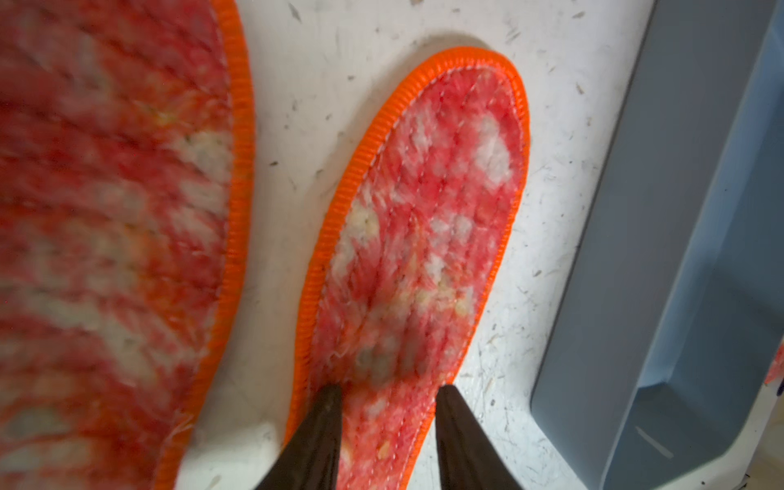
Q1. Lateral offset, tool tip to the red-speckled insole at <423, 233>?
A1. About 1.1 centimeters right.

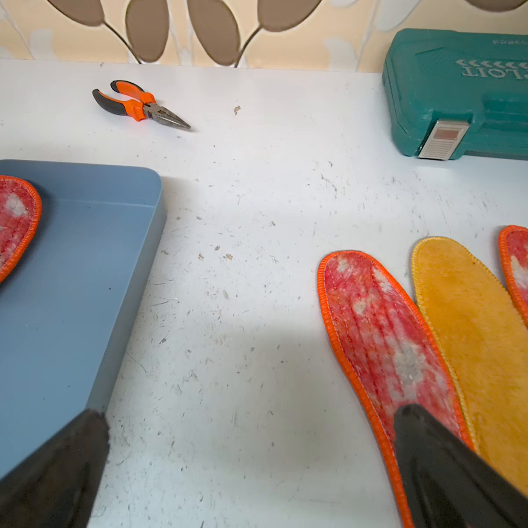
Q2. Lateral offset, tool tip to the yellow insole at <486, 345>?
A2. About 18.0 centimeters right.

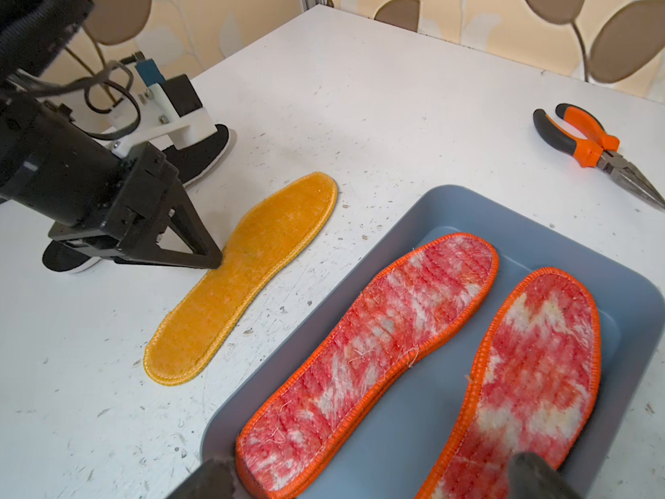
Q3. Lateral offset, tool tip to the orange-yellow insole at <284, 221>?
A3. About 8.3 centimeters left.

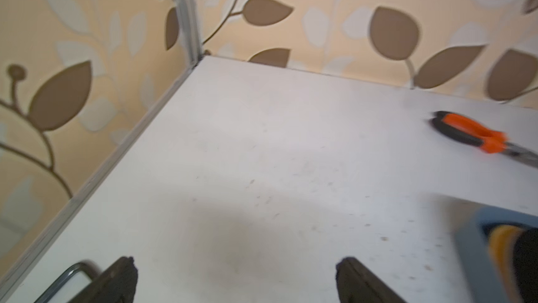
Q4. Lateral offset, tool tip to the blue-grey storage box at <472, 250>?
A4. About 24.8 centimeters right.

